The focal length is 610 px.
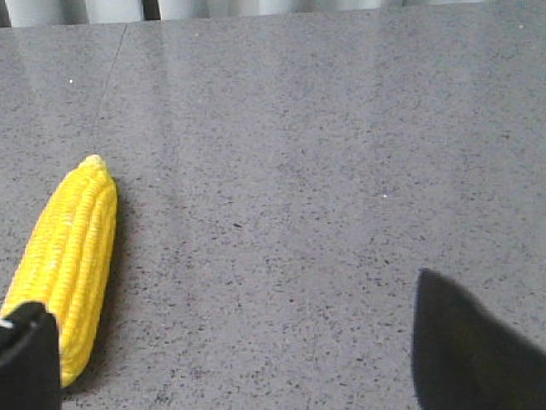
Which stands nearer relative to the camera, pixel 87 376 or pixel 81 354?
pixel 81 354

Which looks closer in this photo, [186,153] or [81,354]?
[81,354]

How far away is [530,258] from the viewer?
390 mm

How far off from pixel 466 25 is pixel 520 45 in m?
0.063

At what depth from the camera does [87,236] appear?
1.130 ft

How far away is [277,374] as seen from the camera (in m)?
0.326

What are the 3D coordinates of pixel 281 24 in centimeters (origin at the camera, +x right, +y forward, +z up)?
(0.9, 66.5, 19.8)

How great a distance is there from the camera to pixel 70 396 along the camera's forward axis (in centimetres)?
31.5

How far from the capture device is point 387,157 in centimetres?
47.2

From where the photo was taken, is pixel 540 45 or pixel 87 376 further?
pixel 540 45

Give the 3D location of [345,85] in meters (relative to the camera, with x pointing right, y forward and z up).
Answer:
(0.066, 0.560, 0.109)

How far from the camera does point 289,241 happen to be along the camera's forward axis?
15.84 inches

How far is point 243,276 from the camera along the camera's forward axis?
37.9cm

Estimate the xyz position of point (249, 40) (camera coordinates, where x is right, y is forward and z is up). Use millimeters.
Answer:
(-24, 637, 173)

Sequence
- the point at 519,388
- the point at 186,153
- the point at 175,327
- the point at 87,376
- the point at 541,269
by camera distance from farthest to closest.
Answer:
the point at 186,153
the point at 541,269
the point at 175,327
the point at 87,376
the point at 519,388

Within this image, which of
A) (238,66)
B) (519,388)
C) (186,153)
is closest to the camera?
(519,388)

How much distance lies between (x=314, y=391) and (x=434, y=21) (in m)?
0.472

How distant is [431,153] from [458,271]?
12.2cm

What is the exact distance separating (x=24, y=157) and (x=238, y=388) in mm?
275

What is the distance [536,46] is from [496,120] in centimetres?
14.9

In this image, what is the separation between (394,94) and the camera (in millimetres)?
544

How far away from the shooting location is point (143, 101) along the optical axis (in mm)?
544

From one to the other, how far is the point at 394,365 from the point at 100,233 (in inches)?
7.03
